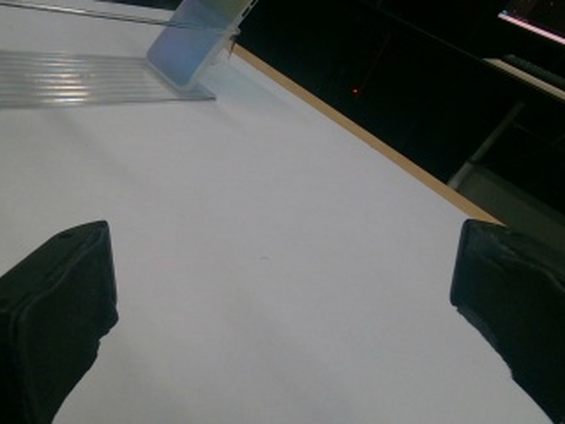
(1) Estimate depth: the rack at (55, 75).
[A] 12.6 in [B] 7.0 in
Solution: A
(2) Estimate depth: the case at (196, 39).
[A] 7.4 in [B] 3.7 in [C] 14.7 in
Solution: C
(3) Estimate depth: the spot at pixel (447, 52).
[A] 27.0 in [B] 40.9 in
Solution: B
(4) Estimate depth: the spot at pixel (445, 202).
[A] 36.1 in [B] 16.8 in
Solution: B
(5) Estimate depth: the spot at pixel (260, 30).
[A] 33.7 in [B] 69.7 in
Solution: B
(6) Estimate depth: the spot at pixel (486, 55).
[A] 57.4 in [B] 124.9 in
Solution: A
